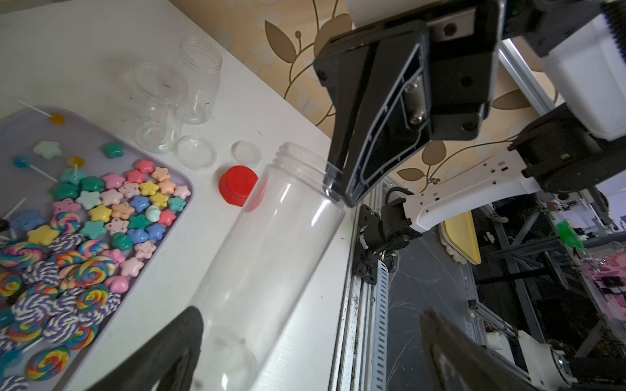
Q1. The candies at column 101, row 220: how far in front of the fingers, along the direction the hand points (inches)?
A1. 6.9 inches

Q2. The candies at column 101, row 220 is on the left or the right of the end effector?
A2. Left

